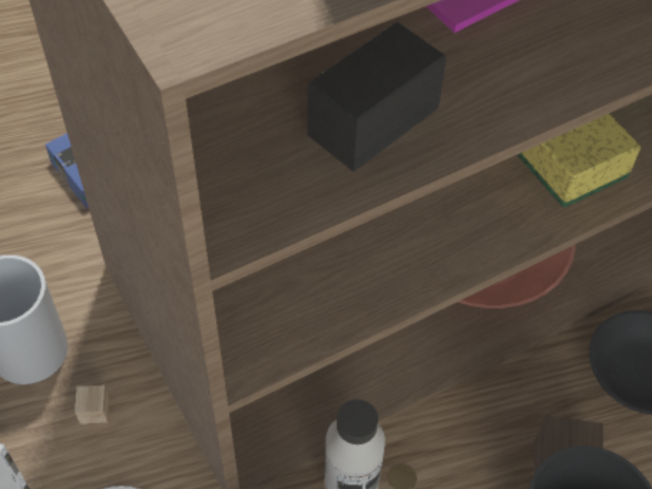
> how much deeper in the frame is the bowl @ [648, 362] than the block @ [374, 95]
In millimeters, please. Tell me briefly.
I'd say 320mm.
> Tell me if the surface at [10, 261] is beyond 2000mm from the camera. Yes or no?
no
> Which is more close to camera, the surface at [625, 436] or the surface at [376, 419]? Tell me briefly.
Pretty sure it's the surface at [376, 419].
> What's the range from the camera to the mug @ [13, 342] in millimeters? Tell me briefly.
Around 823mm.
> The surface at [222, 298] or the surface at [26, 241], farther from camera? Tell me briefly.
The more distant is the surface at [26, 241].
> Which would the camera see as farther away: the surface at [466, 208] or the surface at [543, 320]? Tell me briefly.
That's the surface at [543, 320].
